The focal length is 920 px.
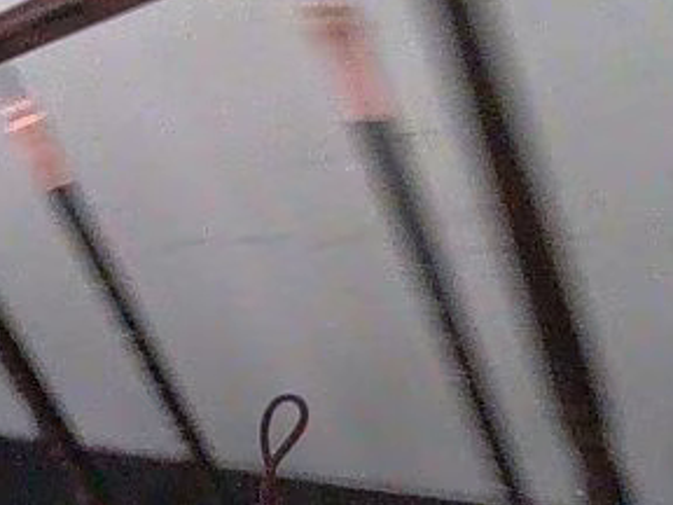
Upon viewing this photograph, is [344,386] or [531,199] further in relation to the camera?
[344,386]

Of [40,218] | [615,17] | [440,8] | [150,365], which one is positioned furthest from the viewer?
[40,218]

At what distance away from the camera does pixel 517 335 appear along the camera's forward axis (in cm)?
44.9

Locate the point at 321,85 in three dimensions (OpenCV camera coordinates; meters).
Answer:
(-0.008, -0.075, 0.423)

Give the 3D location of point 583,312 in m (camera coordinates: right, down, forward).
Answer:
(0.107, 0.027, 0.421)

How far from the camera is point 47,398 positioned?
36.0 centimetres

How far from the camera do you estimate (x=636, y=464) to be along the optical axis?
1.489 ft

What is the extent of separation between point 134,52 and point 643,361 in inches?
11.27

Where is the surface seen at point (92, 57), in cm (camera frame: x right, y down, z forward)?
(-13.3, -10.6, 49.1)

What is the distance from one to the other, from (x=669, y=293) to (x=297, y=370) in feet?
0.75

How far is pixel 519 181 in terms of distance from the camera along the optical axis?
0.664 feet

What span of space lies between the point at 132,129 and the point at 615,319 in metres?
0.27

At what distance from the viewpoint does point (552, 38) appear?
0.36 metres

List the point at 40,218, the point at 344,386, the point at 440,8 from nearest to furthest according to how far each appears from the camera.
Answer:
the point at 440,8 → the point at 344,386 → the point at 40,218

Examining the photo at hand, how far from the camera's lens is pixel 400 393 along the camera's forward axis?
51.4 cm

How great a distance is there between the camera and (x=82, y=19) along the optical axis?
0.24m

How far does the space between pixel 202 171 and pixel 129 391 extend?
0.24m

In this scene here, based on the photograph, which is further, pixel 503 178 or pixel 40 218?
pixel 40 218

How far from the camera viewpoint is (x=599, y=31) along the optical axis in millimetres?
348

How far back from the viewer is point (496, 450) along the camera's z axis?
23.5cm

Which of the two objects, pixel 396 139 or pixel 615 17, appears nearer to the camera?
pixel 396 139

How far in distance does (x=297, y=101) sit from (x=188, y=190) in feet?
0.34

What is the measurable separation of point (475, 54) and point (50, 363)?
1.947ft
